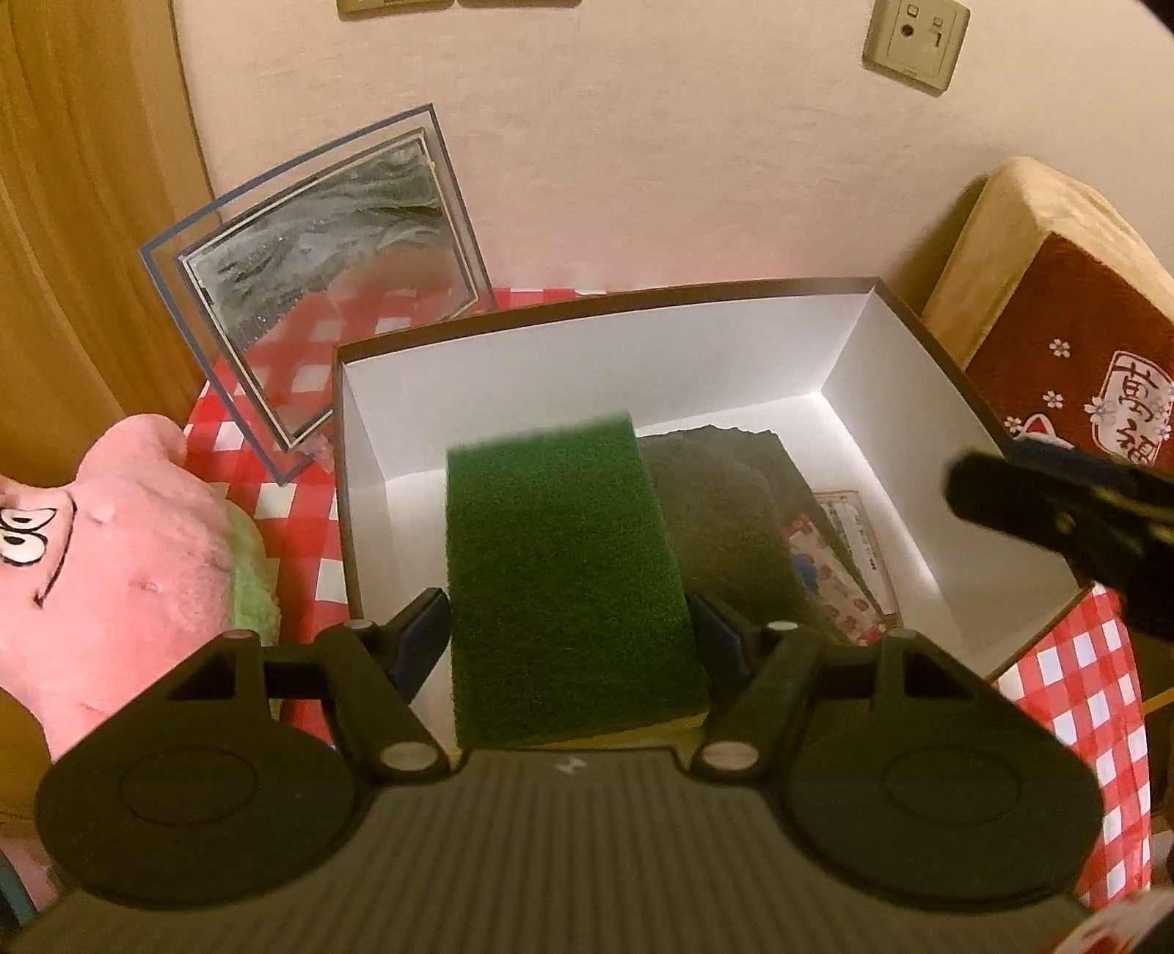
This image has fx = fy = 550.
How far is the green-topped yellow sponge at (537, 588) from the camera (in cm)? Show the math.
True size ≈ 5.8 cm
Endpoints: (450, 592), (682, 583)
Size in the image = √((682 - 450)² + (592 - 583)²) = 232 px
Depth = focal length × true size / size in the image = 550 × 5.8 / 232 = 13.8 cm
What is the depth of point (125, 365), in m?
0.28
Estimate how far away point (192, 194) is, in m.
0.32
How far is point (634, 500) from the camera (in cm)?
14.3
